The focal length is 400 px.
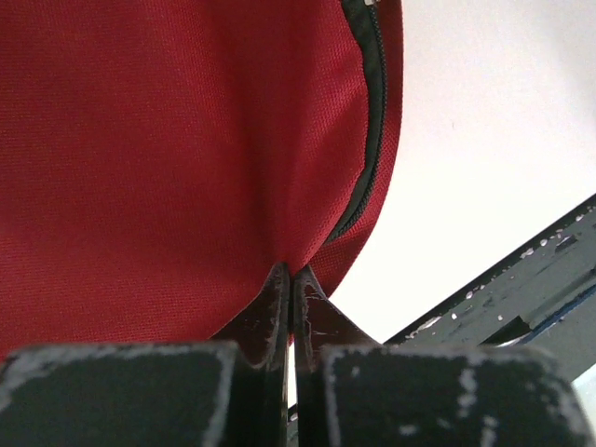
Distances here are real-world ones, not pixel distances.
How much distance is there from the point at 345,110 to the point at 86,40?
0.389ft

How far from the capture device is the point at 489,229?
0.271m

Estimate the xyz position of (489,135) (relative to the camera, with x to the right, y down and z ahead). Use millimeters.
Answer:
(123, -57, 257)

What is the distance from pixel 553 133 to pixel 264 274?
0.222m

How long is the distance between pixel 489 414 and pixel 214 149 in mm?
171

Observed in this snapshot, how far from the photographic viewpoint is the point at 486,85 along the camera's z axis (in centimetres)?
25.0

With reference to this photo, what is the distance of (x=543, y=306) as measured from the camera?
0.293m

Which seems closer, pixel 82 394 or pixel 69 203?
pixel 82 394

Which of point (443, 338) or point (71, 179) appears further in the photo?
point (443, 338)

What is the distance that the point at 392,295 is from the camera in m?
0.260

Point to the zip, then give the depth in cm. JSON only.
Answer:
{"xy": [375, 122], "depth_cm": 14.1}

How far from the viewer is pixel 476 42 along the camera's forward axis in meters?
0.243

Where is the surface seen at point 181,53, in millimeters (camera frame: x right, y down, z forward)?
(-52, -76, 177)

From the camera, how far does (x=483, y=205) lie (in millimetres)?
266

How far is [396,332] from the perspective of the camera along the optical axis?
26.6 cm

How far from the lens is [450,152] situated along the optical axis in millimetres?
252

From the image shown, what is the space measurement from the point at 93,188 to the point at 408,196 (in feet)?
0.578

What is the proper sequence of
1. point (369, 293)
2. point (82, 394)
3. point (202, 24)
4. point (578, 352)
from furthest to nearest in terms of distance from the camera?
point (578, 352) > point (369, 293) > point (202, 24) > point (82, 394)
